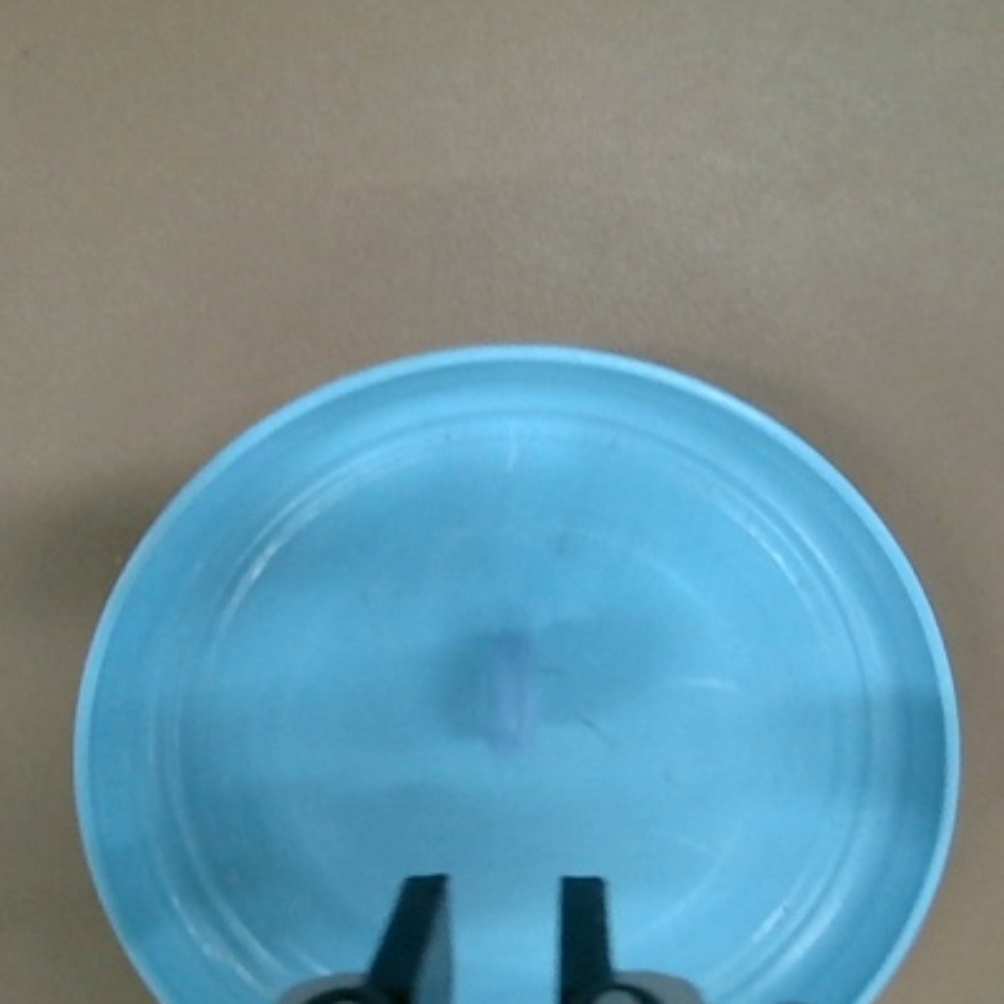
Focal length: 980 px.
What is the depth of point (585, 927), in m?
0.142
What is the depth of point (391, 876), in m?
0.239
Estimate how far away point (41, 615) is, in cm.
22.7
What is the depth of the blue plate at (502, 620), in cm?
21.9
